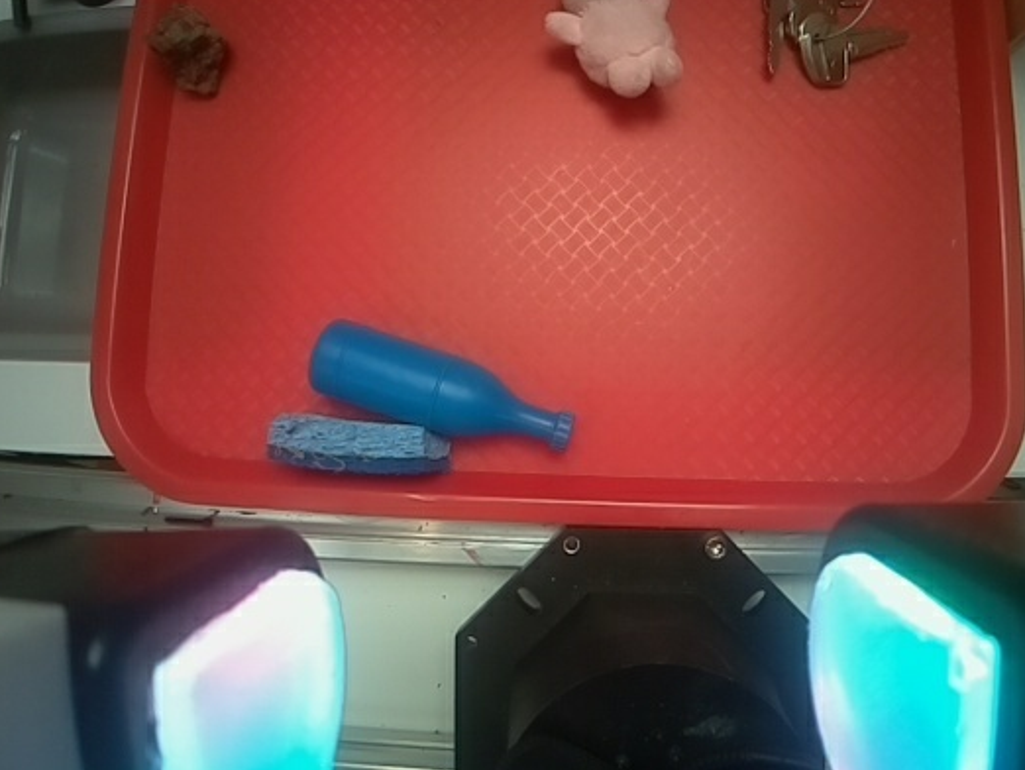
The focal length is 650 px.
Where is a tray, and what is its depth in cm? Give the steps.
Location: (782, 277)
Opposite edges: (110, 185), (1017, 205)
Size in the image = sqrt((1017 - 110)^2 + (205 - 185)^2) = 907 px
True size ≈ 43.3 cm
Depth = focal length * true size / size in the image = 650 * 43.3 / 907 = 31.0 cm
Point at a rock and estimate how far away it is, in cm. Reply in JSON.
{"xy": [191, 50], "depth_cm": 29.1}
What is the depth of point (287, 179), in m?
0.31
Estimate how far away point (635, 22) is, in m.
0.30
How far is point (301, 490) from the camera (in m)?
0.29
